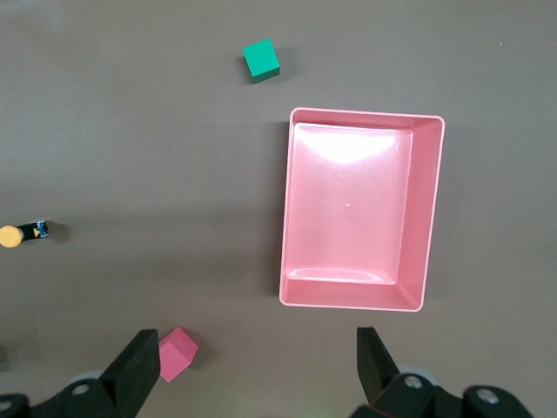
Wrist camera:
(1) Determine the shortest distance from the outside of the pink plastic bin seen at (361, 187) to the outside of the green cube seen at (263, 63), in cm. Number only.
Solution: 7.8
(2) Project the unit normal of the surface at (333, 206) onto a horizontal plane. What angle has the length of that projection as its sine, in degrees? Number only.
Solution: 0
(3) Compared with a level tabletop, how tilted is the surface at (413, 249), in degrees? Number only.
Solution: 86
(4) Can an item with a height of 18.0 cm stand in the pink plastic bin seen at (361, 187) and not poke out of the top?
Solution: no
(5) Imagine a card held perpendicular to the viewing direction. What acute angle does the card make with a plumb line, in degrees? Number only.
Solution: 82
